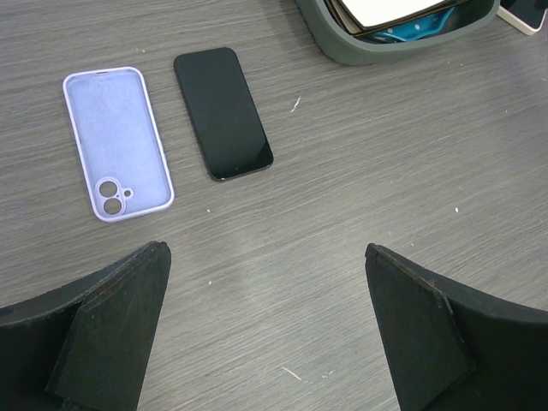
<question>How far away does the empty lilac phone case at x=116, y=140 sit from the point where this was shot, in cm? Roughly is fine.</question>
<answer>Estimated at 33 centimetres.</answer>
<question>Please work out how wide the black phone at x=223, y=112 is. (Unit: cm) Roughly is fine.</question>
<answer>Around 7 centimetres, I'd say.</answer>
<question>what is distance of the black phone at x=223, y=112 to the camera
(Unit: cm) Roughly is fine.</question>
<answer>Roughly 36 centimetres from the viewpoint.</answer>
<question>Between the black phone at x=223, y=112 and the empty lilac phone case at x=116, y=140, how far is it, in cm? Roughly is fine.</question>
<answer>Estimated: 11 centimetres.</answer>
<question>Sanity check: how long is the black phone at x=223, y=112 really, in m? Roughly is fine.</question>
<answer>Approximately 0.15 metres.</answer>
